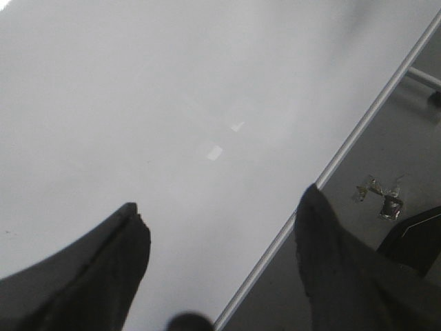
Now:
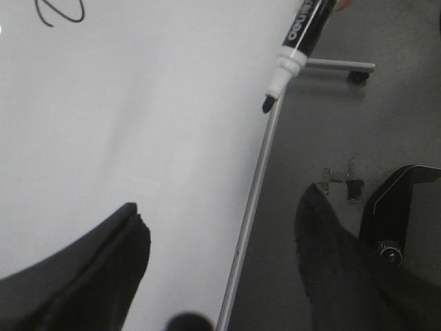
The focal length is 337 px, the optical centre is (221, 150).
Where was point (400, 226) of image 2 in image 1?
[425, 257]
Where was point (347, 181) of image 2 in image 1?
[387, 196]
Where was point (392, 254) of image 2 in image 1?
hidden
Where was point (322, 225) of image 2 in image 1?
on the gripper
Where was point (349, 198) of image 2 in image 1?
[381, 213]
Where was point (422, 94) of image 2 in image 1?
out of view
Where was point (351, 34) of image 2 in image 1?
out of view
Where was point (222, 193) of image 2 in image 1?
[308, 152]
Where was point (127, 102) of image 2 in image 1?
[270, 25]
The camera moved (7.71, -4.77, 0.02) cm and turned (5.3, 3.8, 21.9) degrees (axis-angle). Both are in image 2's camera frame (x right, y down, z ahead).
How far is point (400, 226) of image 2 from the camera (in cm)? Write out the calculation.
Same point in image 1: (425, 257)
Lens distortion: small
Corrected for the turn = (425, 257) rotated by (-5.3, -3.8, -21.9) degrees = (430, 207)
Parallax in x = 430 - 400 = 30 px
Pixels from centre = 430 - 221 = 209 px
Depth = (focal length * move right - pixels from centre * move ahead) / parallax = (337 * 7.71 - 209 * 0.02) / 30 = (2598.27 - 4.18) / 30 = 2594.09 / 30 = 86.5 cm
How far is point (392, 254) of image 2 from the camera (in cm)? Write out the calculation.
Same point in image 1: hidden, so can't triangulate
Depth ≈ 82.1 cm
